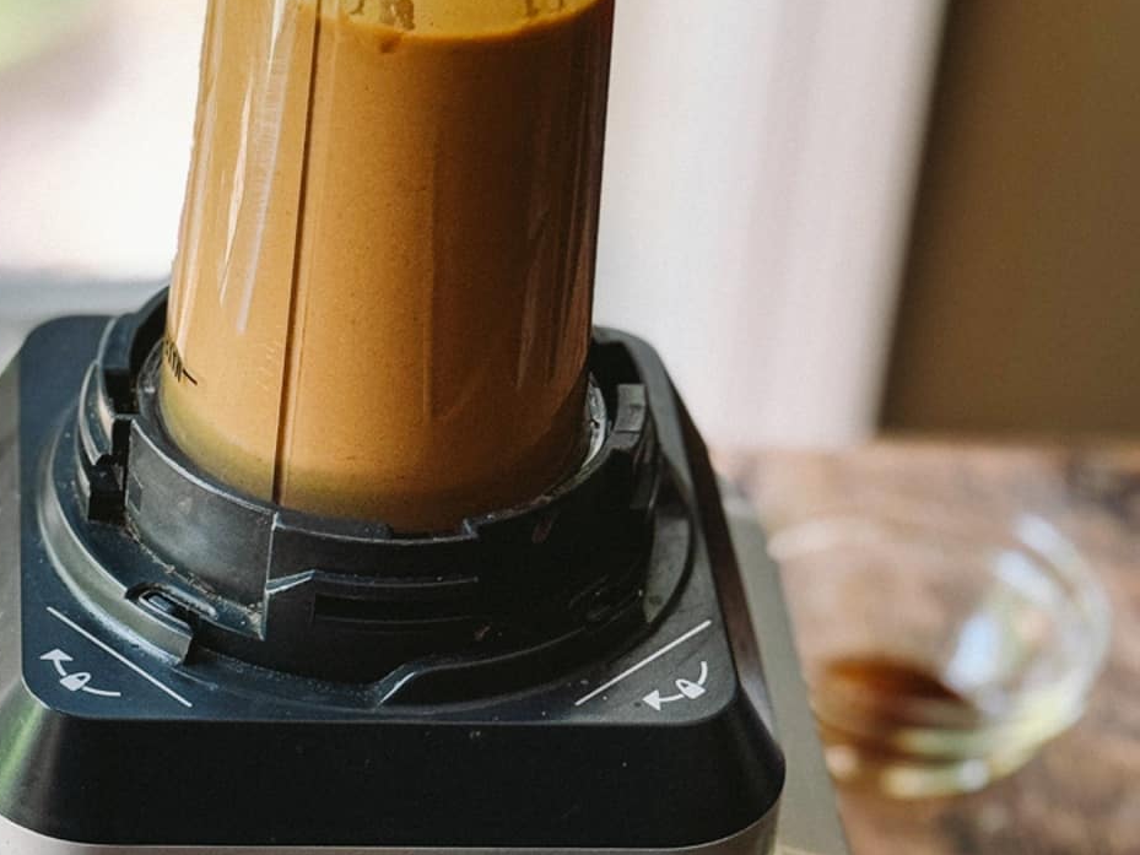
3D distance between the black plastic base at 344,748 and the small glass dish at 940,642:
38.3 centimeters
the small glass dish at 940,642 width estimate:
8.8 centimeters
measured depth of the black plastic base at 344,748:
70.3 centimeters
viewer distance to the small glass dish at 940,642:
105.0 centimeters
